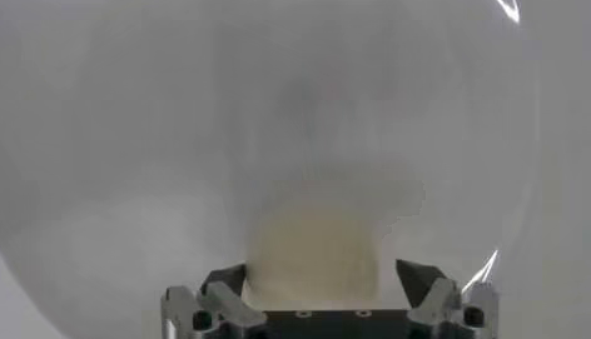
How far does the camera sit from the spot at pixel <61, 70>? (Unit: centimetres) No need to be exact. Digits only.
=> 20
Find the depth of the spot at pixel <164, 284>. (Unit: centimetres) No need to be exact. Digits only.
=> 23
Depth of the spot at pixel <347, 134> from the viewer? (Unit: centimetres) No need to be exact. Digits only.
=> 25
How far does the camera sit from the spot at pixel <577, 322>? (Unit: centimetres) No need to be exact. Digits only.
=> 31
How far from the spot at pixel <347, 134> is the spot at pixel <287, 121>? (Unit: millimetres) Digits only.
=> 37
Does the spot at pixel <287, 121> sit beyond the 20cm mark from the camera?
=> Yes
